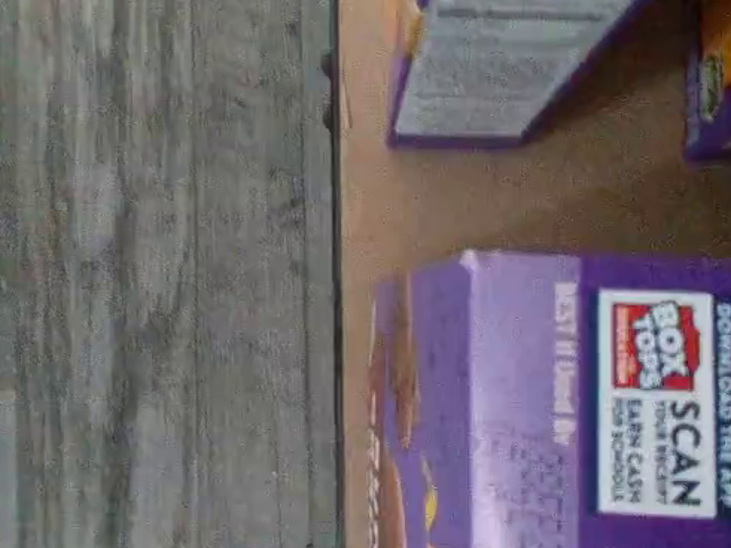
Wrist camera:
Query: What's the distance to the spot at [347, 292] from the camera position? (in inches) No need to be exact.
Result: 13 in
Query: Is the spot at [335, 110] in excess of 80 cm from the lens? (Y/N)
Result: N
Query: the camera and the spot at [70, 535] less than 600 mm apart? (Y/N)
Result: Y
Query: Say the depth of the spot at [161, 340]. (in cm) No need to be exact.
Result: 38 cm
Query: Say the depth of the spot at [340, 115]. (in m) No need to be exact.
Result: 0.33 m
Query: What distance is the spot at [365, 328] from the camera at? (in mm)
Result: 318 mm
